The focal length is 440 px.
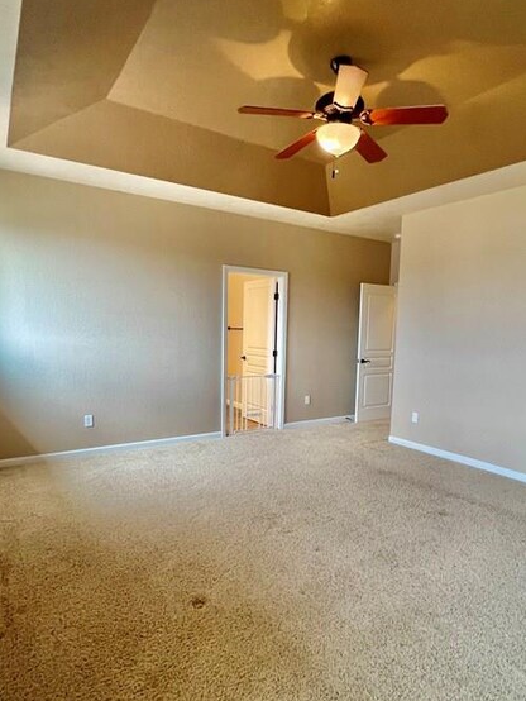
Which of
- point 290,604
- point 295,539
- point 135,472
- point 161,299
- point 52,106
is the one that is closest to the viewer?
point 290,604

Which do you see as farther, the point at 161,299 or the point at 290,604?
the point at 161,299

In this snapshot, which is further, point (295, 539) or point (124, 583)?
point (295, 539)

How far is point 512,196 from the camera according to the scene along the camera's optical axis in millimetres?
4161

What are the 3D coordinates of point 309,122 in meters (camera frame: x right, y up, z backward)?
(0.43, 2.03, -4.08)

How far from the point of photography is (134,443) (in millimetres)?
4895

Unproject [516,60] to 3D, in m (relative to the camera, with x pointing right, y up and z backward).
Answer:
(1.63, 1.84, -2.89)

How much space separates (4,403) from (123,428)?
3.81ft

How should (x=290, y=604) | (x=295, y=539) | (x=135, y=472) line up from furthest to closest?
1. (x=135, y=472)
2. (x=295, y=539)
3. (x=290, y=604)

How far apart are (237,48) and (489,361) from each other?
11.5 feet

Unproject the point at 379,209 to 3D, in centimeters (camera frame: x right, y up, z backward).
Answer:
(133, 156, -500)

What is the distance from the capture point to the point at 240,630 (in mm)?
1929

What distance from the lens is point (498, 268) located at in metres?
4.29

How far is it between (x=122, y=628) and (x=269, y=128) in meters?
4.01

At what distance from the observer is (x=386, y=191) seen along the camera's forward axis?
458 cm

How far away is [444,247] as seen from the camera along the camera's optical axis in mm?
4820

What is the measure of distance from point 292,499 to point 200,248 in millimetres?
3078

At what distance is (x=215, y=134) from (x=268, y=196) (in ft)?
2.97

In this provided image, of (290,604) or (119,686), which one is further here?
(290,604)

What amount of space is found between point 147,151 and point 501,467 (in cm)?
448

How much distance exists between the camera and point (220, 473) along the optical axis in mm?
4079

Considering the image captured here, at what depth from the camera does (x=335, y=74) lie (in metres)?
3.15

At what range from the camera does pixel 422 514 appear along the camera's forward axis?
321 centimetres
